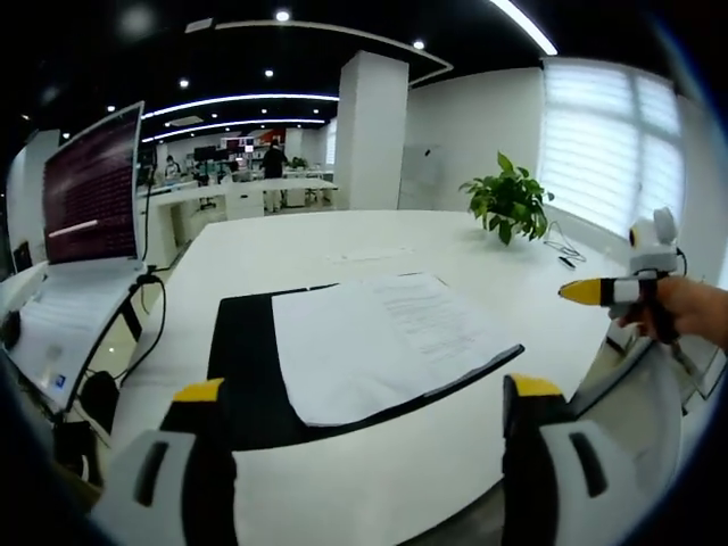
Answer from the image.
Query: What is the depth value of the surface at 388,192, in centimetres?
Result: 308.1 cm
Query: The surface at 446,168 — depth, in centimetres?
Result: 307.4 cm
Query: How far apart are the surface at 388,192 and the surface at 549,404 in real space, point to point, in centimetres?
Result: 322.8 cm
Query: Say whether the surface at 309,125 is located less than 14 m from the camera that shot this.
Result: yes
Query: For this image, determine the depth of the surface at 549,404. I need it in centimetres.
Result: 6.4 cm
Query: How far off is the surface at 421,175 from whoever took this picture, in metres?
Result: 3.331 m
